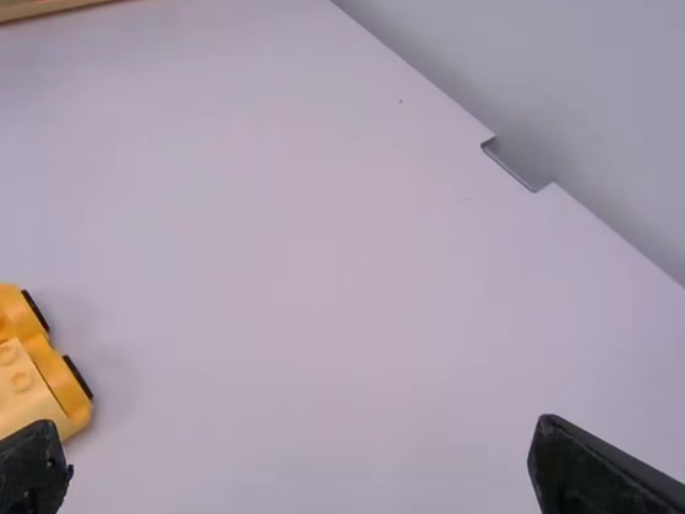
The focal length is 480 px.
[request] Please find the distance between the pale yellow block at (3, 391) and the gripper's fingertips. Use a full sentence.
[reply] From the fingertips, the distance to the pale yellow block at (3, 391) comes to 17.4 cm.
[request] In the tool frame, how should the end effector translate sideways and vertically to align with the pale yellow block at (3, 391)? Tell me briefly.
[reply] It's 13.0 cm to the left and 6.8 cm down.
